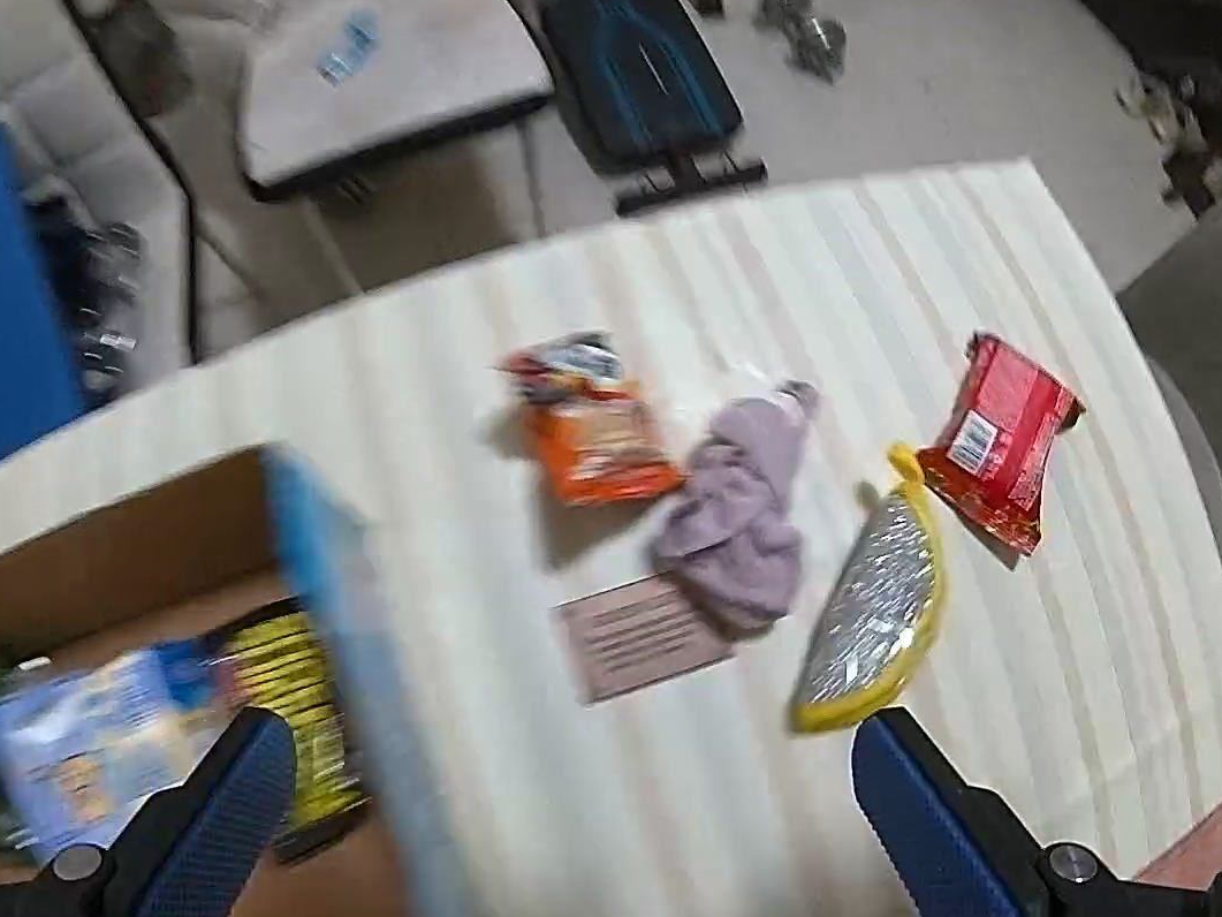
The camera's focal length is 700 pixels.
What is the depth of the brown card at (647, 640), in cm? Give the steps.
True size ~ 5.0 cm
Edge pixels: (628, 582), (661, 682)
Size in the image = sqrt((661 - 628)**2 + (682 - 582)**2) = 105 px
Distance = focal length * true size / size in the image = 700 * 5.0 / 105 = 33.3 cm
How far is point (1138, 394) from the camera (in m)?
0.351
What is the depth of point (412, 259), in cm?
120.9
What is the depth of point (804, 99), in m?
1.297
